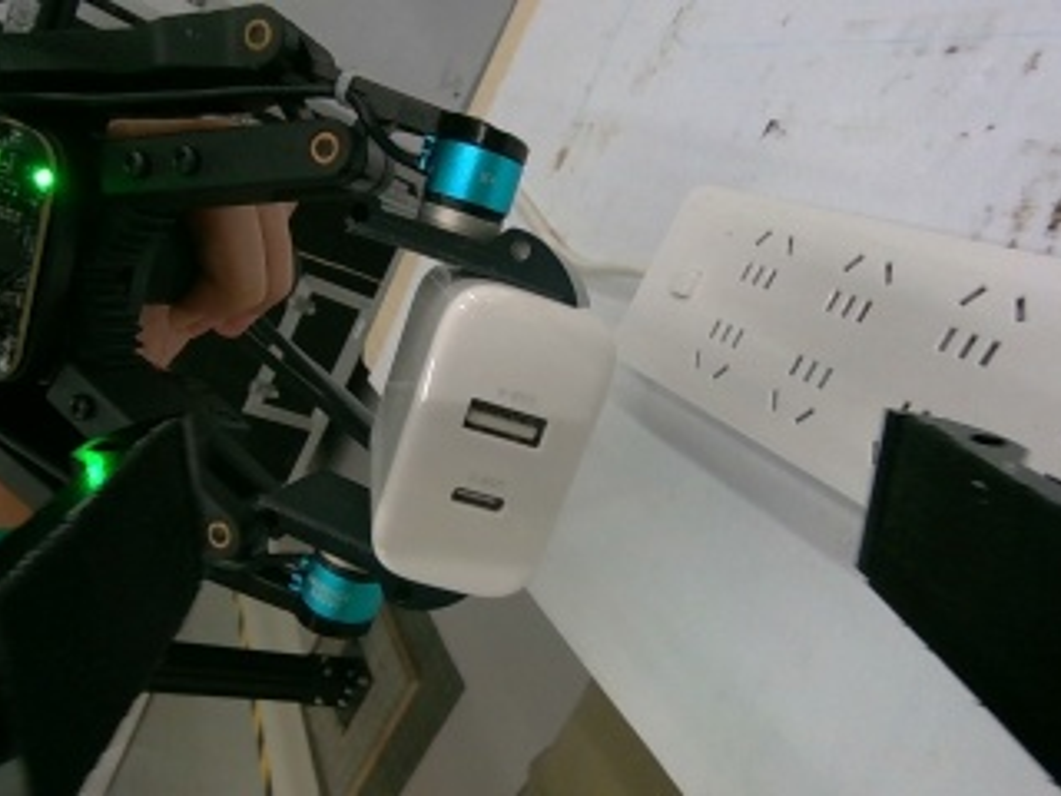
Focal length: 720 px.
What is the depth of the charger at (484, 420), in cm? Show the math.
True size ≈ 4.8 cm
Endpoints: (433, 585), (525, 294)
Apparent size = √((525 - 433)² + (585 - 294)²) = 305 px
Depth = focal length × true size / apparent size = 720 × 4.8 / 305 = 11.3 cm
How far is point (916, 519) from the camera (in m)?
0.089
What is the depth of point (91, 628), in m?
0.071
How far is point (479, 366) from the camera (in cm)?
10.6
